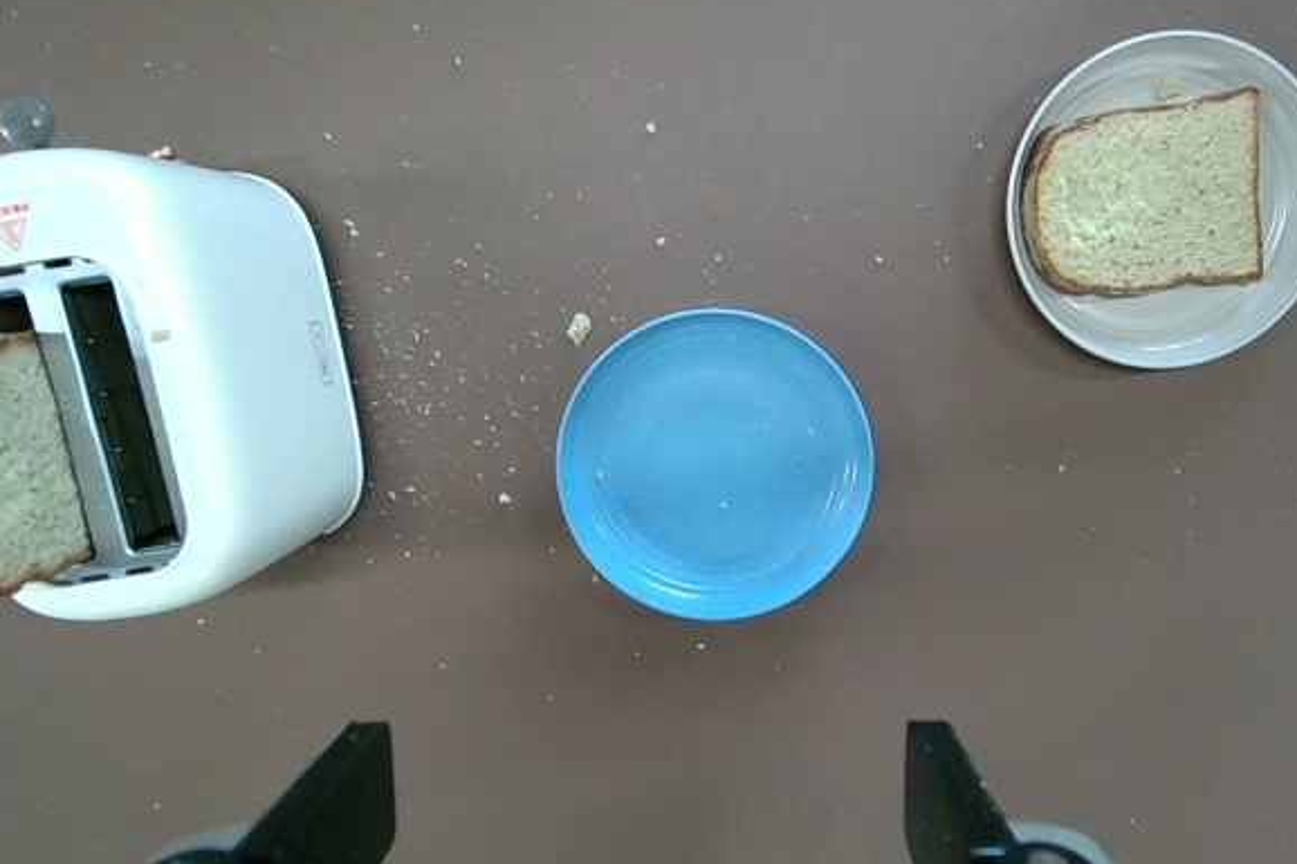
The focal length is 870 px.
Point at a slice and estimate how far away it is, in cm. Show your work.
Pixel: (1141, 198)
Opposite edges: (1021, 208), (1257, 183)
Size in the image = √((1257 - 1021)² + (208 - 183)²) = 237 px
Physical size ≈ 14.1 cm
Depth = focal length × physical size / size in the image = 870 × 14.1 / 237 = 51.8 cm
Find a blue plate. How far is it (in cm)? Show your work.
Pixel: (716, 447)
Opposite edges: (557, 464), (874, 464)
Size in the image = 874 - 557 = 317 px
Physical size ≈ 19.7 cm
Depth = focal length × physical size / size in the image = 870 × 19.7 / 317 = 54.1 cm
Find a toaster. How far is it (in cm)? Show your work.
Pixel: (169, 288)
Opposite edges: (145, 157), (197, 600)
Size in the image = √((197 - 145)² + (600 - 157)²) = 446 px
Physical size ≈ 21.0 cm
Depth = focal length × physical size / size in the image = 870 × 21.0 / 446 = 41.0 cm
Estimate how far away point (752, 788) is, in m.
0.598
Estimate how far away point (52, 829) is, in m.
0.605
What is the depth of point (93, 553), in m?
0.412
